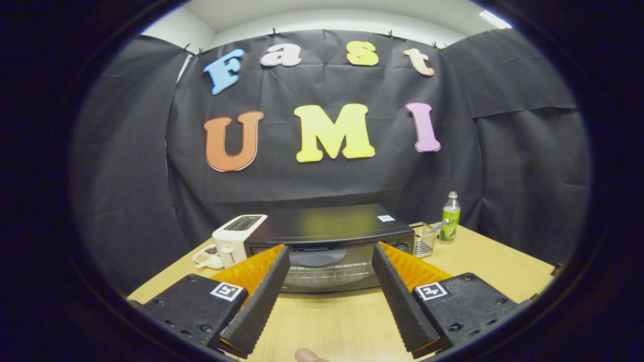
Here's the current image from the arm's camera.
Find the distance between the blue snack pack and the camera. I can't find the blue snack pack in this picture.
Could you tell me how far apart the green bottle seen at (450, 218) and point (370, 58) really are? Straight line: 106.5cm.
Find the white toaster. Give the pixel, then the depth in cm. (235, 235), 36.7cm
